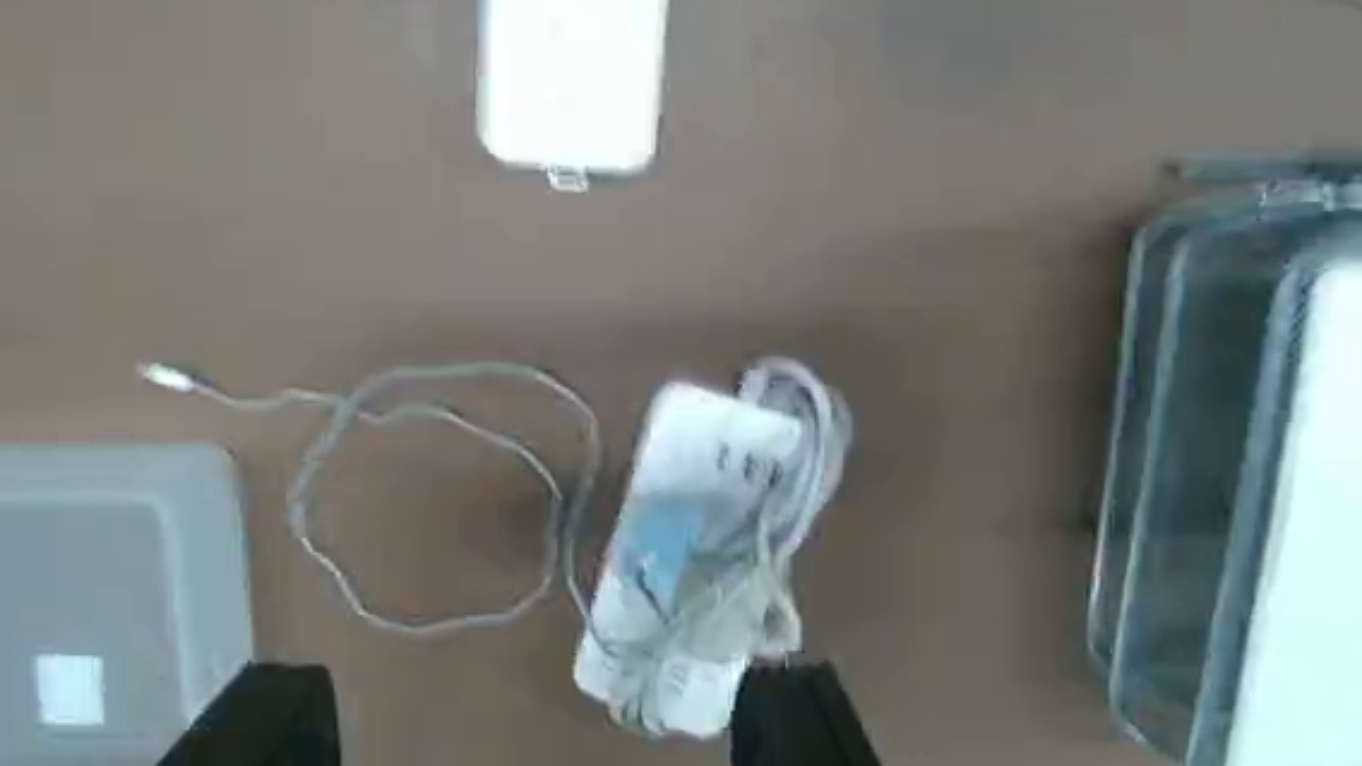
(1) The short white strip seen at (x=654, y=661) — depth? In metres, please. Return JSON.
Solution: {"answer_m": 0.480}
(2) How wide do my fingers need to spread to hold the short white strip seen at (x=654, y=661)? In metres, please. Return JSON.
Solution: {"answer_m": 0.090}
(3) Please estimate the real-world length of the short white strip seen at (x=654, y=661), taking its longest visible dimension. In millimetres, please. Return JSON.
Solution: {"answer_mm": 214}
